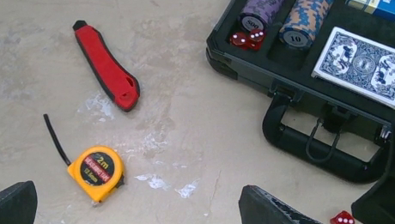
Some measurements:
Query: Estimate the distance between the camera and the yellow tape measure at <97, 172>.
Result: It's 16.2 inches away.
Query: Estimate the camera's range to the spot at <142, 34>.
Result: About 20.0 inches from the camera.
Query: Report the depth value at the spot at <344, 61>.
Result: Roughly 16.7 inches.
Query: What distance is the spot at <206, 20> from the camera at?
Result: Approximately 20.4 inches.
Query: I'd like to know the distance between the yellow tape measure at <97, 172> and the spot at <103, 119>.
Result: The distance is about 3.0 inches.
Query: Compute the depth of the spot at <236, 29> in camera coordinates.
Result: Maybe 18.1 inches.
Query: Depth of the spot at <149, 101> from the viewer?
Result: Depth: 18.5 inches.
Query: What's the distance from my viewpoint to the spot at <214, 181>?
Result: 16.9 inches.
